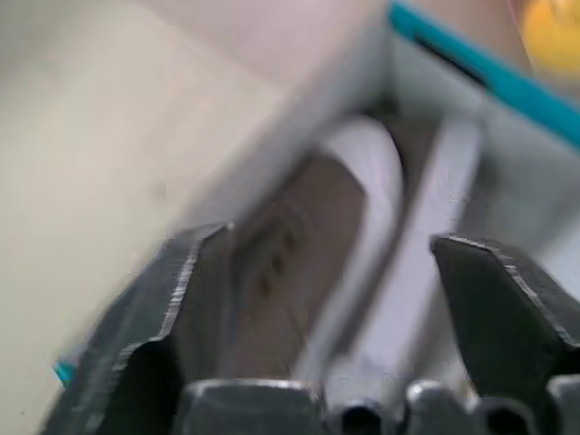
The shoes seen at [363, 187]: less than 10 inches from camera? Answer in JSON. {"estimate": true}
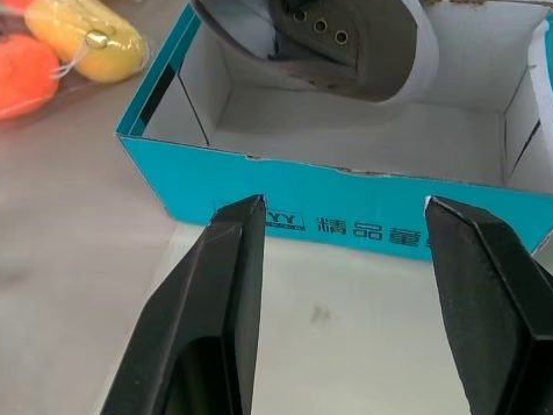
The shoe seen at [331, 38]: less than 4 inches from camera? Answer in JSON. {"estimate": false}
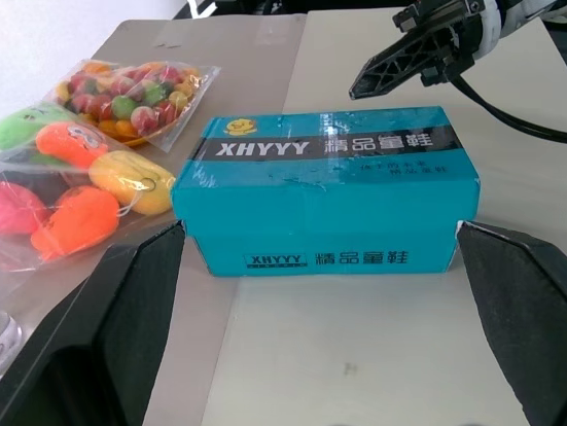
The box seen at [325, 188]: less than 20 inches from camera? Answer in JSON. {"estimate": true}
